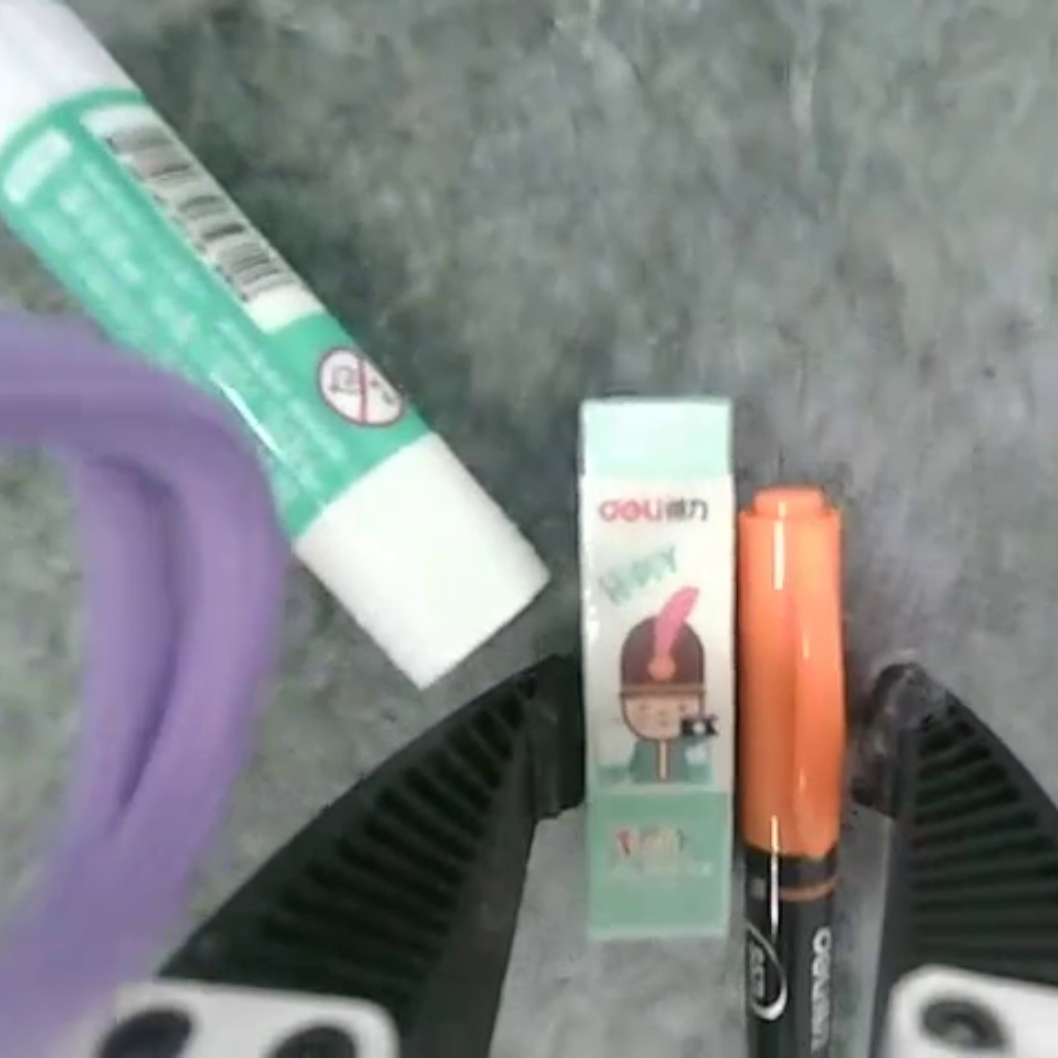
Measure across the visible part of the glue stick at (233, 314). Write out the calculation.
Actual size ≈ 1.6 cm
Endpoints: (170, 369), (290, 265)
Apparent size = √((290 - 170)² + (369 - 265)²) = 159 px
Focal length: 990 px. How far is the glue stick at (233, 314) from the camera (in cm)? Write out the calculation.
Depth = focal length × actual size / apparent size = 990 × 1.6 / 159 = 10.0 cm
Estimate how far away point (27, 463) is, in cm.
12.5
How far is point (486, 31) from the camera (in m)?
0.118
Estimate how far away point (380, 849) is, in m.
0.095
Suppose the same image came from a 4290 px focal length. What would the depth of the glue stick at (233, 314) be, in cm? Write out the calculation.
Depth = focal length × actual size / apparent size = 4290 × 1.6 / 159 = 43.2 cm
